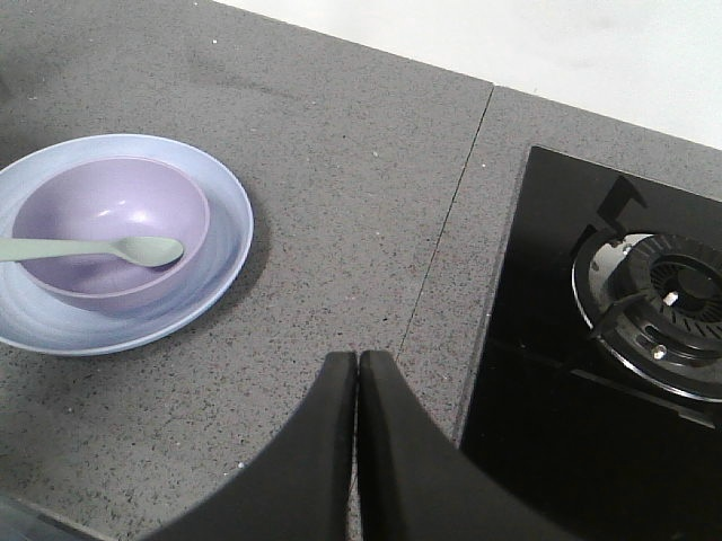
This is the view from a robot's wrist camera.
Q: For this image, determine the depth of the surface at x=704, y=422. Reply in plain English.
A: As far as I can tell, the surface at x=704, y=422 is 403 mm from the camera.
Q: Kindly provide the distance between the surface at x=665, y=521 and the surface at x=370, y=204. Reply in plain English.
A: The surface at x=370, y=204 lies at a distance from the surface at x=665, y=521 of about 324 mm.
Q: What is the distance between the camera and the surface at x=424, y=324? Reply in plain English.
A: In this image, the depth of the surface at x=424, y=324 is roughly 440 mm.
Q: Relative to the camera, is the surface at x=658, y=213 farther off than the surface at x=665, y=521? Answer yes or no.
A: yes
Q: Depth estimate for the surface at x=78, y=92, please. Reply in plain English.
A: The estimated depth of the surface at x=78, y=92 from the camera is 578 mm.
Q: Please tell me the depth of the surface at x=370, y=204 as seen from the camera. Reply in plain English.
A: The estimated depth of the surface at x=370, y=204 from the camera is 519 mm.
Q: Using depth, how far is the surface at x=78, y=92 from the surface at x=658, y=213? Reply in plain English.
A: The surface at x=78, y=92 and the surface at x=658, y=213 sit about 583 mm from each other.
